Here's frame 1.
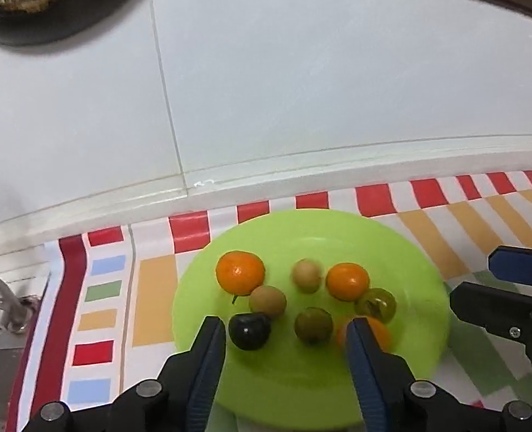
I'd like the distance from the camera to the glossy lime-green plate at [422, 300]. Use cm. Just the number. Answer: 24.2
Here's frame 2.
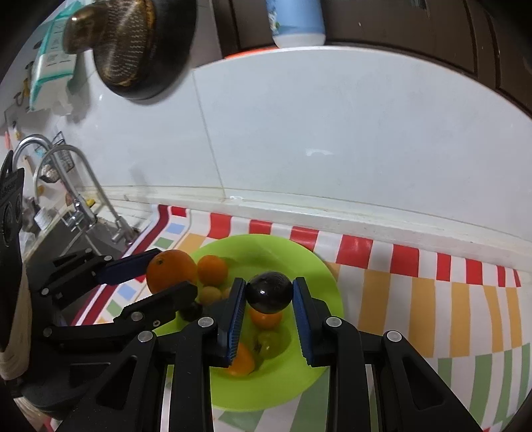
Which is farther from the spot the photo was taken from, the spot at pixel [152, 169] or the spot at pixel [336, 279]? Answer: spot at pixel [152, 169]
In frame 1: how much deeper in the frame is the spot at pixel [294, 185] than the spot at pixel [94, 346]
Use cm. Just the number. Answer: 11.3
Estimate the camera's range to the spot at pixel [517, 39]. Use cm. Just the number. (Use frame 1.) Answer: 30.4
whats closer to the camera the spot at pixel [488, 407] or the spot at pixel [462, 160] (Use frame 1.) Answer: spot at pixel [488, 407]
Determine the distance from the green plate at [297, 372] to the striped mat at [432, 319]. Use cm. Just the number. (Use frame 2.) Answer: 17.0
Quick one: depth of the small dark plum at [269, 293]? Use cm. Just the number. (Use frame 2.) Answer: 10.9
